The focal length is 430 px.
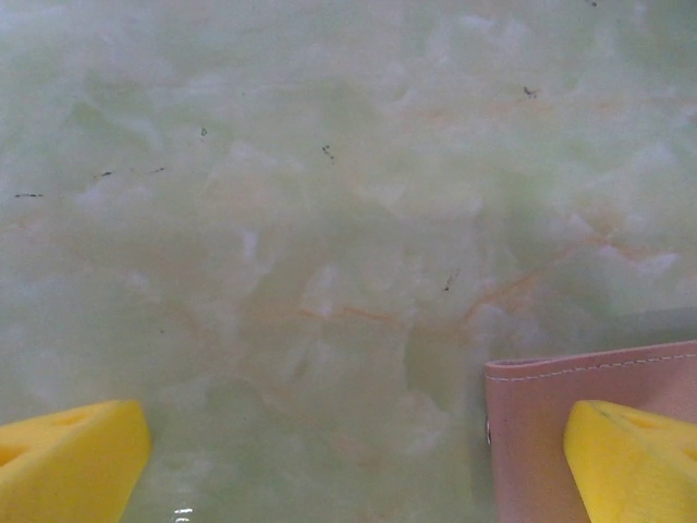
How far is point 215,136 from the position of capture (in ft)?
0.33

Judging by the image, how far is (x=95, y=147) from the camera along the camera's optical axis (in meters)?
0.10

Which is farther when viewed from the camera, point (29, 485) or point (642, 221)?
point (642, 221)

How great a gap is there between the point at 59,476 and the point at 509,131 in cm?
11.6

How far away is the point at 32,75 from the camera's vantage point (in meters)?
0.10

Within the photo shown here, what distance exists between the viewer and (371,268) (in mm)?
101

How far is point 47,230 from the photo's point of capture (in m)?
0.10

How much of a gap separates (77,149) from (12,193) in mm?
17

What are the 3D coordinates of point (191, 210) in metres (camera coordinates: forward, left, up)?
(0.098, 0.036, 0.012)

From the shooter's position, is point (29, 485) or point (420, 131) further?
point (420, 131)

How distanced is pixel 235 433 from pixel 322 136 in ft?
0.23

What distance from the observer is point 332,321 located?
10.0 cm

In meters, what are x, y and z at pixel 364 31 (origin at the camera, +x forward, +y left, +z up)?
(0.104, -0.004, 0.056)

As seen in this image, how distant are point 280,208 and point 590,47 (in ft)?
0.30

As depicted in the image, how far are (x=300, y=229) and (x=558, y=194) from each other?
0.07 metres

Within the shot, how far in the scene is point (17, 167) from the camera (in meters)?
0.10

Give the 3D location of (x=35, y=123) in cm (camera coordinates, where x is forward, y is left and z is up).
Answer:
(9.5, 7.0, 3.1)

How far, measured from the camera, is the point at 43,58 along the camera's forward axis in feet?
0.32

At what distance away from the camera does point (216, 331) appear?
0.319ft

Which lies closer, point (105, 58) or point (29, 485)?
point (29, 485)

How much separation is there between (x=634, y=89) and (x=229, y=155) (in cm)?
10.5
